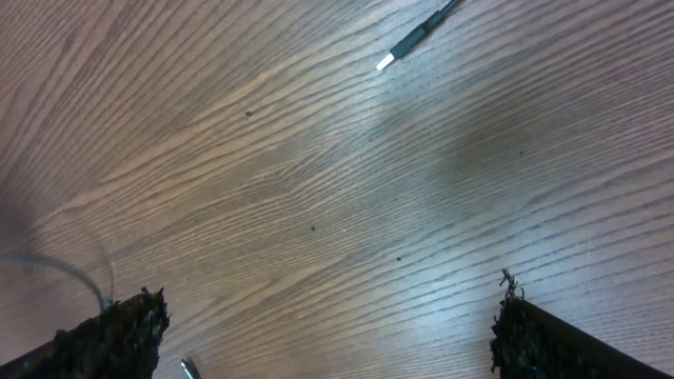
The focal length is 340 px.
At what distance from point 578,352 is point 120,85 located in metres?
0.361

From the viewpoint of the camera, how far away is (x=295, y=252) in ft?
1.013

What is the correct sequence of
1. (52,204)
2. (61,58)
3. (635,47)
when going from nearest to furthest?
(635,47) → (61,58) → (52,204)

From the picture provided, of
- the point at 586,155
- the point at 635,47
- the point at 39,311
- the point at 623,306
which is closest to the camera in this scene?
the point at 635,47

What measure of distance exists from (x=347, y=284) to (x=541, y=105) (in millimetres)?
204

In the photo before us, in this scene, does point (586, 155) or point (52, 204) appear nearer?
point (586, 155)

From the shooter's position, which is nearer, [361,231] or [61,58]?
[361,231]

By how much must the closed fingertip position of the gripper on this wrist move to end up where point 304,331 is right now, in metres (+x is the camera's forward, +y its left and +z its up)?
(0.243, 0.029, -0.107)

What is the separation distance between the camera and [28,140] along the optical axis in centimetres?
36.4

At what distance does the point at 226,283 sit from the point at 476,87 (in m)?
0.288

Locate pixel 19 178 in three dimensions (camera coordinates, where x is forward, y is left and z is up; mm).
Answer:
(388, 361, 11)

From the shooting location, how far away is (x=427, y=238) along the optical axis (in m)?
0.267

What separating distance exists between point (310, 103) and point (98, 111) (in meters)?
0.216

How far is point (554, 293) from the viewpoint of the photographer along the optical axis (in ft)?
0.826

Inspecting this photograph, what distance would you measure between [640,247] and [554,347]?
219mm

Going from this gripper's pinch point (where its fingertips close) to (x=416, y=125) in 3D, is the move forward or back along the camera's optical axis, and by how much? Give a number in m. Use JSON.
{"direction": "forward", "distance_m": 0.146}

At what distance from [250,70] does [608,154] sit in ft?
0.830

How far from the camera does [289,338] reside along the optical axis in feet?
1.139

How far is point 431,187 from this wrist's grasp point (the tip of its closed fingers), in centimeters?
17.7

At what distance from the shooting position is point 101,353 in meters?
0.070

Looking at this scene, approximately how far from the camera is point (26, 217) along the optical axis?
0.409m

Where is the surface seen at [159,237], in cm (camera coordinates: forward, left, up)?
(35.4, 18.1, -5.1)

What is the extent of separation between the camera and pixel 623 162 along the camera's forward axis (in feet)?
0.694

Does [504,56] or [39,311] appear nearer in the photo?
[504,56]

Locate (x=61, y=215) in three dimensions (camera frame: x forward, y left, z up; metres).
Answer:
(0.389, 0.313, -0.031)

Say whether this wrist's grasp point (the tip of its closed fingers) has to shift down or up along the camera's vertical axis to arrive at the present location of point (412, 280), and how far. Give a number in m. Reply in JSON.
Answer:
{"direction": "down", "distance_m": 0.042}

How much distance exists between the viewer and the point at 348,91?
24.7 centimetres
